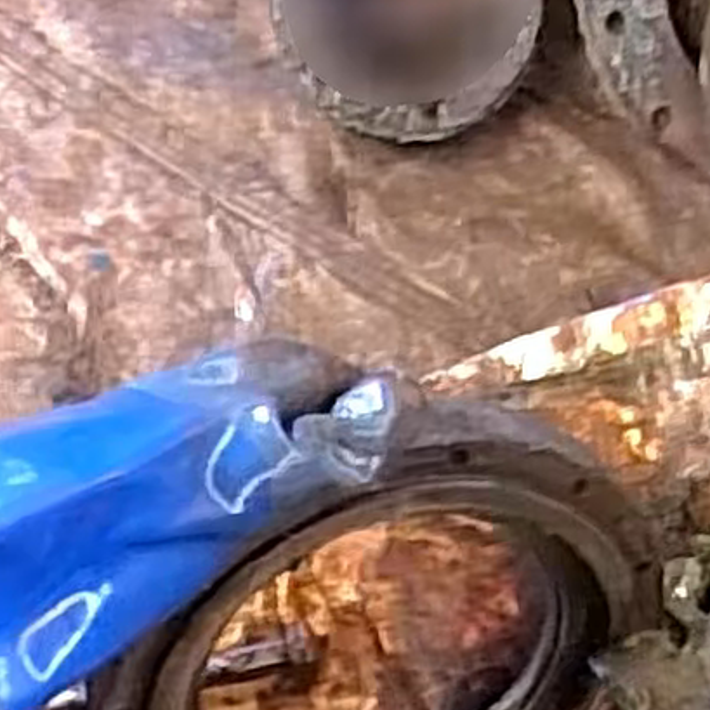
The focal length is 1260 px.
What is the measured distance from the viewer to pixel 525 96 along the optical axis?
816mm

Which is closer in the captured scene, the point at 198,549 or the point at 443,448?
the point at 198,549

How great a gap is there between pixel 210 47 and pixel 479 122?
0.581ft

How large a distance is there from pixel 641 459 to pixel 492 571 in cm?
10.2

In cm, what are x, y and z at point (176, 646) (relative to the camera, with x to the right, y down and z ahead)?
(-6.8, 11.2, 47.9)

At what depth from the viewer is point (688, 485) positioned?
0.649m

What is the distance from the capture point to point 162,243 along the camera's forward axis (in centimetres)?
75.8

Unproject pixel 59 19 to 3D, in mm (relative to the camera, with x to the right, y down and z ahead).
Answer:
(-184, -208, 821)

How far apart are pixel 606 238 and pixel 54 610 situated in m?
0.483

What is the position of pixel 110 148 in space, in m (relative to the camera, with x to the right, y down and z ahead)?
(-0.147, -0.123, 0.784)

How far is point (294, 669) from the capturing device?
0.638m

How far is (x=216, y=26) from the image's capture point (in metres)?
0.828

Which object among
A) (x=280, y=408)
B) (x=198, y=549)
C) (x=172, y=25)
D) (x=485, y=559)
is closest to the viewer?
(x=198, y=549)

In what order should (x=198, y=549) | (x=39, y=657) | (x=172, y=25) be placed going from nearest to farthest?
(x=39, y=657)
(x=198, y=549)
(x=172, y=25)

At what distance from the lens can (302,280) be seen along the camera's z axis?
745mm

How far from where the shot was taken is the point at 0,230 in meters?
0.762

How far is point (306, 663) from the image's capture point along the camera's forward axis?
25.16 inches

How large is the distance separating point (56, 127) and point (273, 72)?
0.136m

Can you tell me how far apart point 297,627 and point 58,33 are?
41.3 cm

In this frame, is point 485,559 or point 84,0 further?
point 84,0

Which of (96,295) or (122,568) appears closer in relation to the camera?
(122,568)

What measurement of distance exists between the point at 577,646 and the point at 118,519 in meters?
0.272

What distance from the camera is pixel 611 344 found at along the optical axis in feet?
2.143
